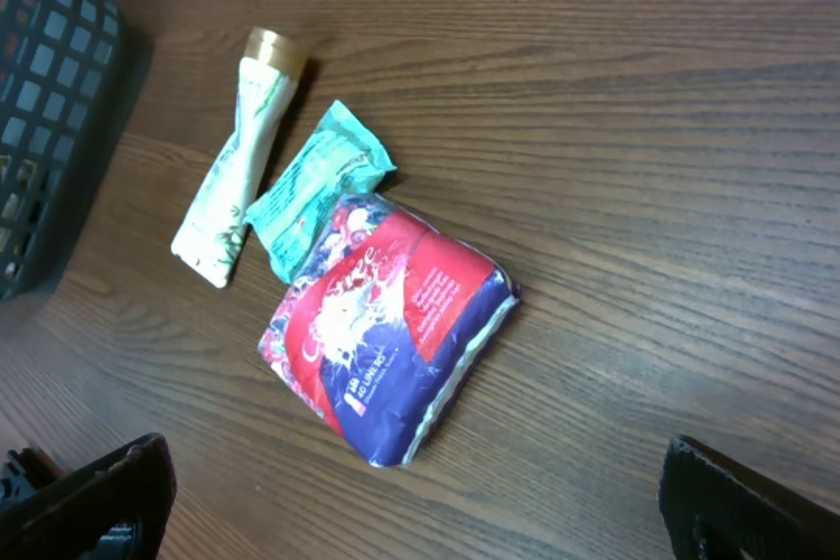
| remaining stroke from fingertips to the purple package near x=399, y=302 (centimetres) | 18.1 |
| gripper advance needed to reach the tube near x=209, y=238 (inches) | 13.0 |
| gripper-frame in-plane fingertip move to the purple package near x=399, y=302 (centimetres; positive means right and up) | -1.0, -6.0 |
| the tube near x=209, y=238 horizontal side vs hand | left |
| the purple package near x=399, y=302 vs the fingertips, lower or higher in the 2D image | higher |
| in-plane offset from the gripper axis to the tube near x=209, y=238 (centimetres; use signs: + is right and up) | -17.6, -7.6 |
